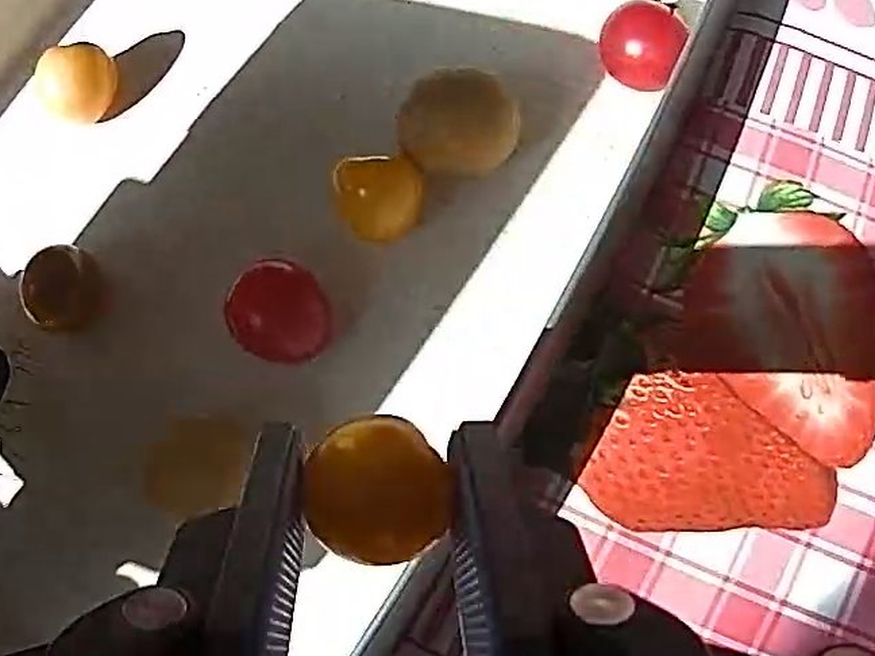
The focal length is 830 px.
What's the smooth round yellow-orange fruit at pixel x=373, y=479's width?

2.2 cm.

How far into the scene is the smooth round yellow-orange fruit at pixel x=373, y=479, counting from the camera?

11.7 cm.

